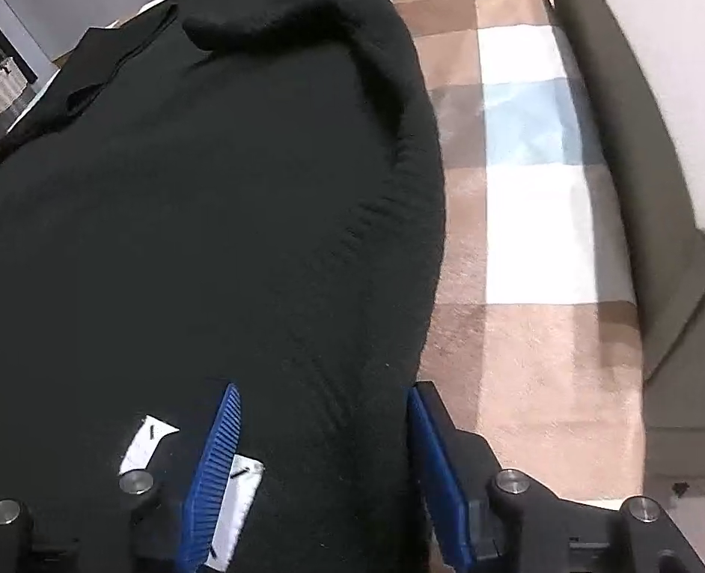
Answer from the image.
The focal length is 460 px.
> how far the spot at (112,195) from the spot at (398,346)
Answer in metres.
0.203 meters.
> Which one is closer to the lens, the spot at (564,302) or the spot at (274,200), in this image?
The spot at (564,302).
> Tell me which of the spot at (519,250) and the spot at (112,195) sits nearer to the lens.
The spot at (519,250).
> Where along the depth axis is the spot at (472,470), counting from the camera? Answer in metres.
0.082 meters.
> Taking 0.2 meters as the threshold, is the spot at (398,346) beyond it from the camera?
No.
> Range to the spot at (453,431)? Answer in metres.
0.097 meters.
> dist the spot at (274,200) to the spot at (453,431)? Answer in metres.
0.136 meters.
